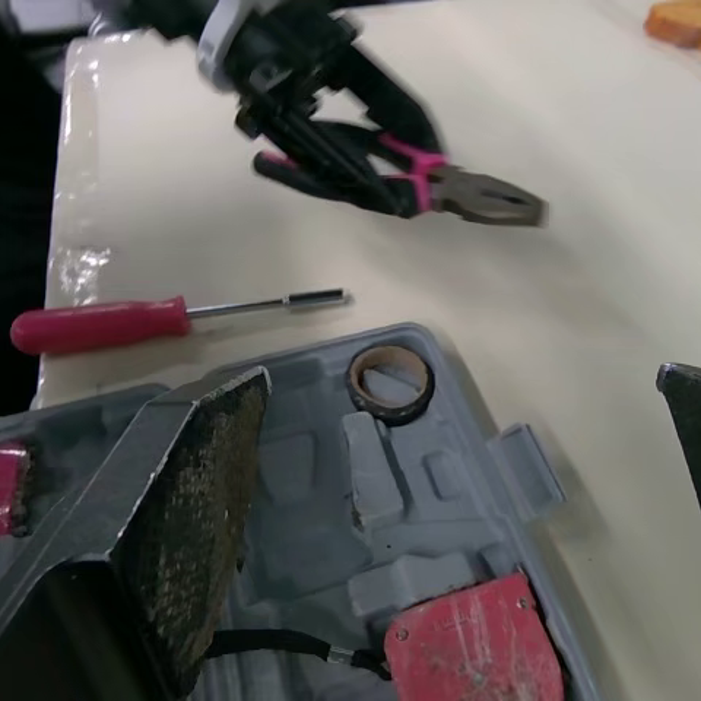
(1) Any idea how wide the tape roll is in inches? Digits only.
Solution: 1.7
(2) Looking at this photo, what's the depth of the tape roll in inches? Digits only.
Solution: 11.4
